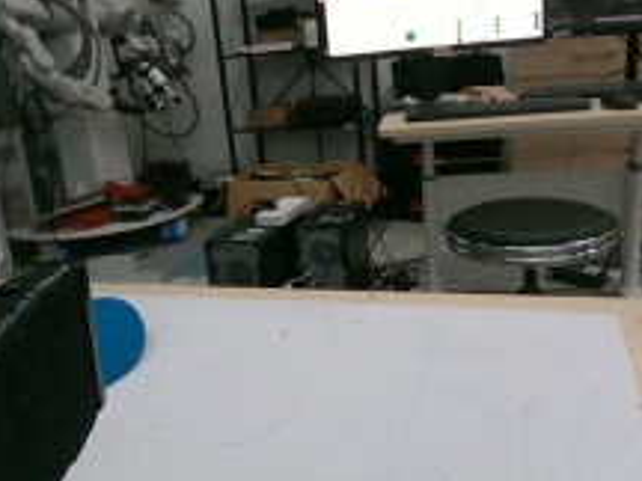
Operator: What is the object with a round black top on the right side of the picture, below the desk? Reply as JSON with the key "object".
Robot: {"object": "stool"}
Operator: distance from camera to the spot at pixel <78, 247>?
Robot: 2.98 m.
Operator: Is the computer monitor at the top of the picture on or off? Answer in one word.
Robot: On
Operator: Which sits closer to the camera, the spot at pixel <37, 233> or the spot at pixel <233, 420>, in this frame?
Robot: The spot at pixel <233, 420>.
Operator: Distance to the spot at pixel <494, 244> exceeds distance to the spot at <120, 339> by how much?
Robot: 0.72 m.
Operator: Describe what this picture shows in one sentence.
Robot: A white-covered table with a dark object and a rounded blue shape at its left side stands in a cluttered lab, with robotic equipment, shelves, cardboard boxes, a desk with a monitor and a round black stool behind it.
